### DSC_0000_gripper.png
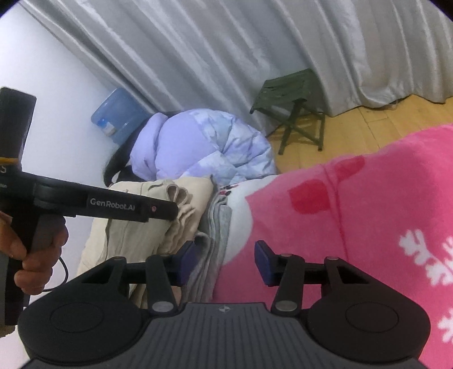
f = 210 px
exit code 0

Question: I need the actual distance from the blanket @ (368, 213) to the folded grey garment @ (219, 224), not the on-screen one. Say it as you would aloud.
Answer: seventeen centimetres

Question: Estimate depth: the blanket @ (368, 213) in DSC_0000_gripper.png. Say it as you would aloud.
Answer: seventeen centimetres

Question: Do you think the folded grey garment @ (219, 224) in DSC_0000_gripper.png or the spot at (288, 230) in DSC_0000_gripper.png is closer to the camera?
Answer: the spot at (288, 230) in DSC_0000_gripper.png

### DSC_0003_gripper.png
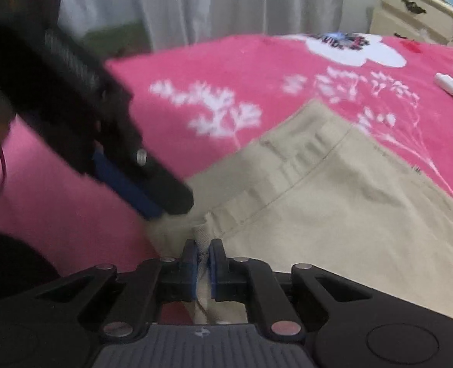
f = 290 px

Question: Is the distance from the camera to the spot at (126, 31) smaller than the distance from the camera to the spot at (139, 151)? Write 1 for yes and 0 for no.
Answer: 0

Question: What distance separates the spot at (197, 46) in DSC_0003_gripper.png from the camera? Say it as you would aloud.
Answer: forty centimetres

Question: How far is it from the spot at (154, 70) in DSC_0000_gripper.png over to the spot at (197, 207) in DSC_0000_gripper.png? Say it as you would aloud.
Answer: one hundred six centimetres

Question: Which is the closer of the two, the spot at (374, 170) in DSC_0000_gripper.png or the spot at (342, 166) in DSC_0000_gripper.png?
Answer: the spot at (374, 170) in DSC_0000_gripper.png

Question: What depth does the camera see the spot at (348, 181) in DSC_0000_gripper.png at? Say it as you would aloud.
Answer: twenty centimetres

